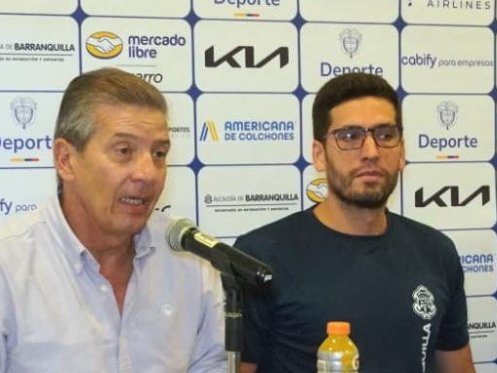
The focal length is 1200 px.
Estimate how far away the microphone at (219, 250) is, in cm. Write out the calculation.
Opposite edges: (167, 228), (270, 281)
Actual size across the view ≈ 18.5 cm
Size in pixels = √((270 - 167)² + (281 - 228)²) = 116 px
Depth = focal length × actual size / size in pixels = 1200 × 18.5 / 116 = 191.4 cm
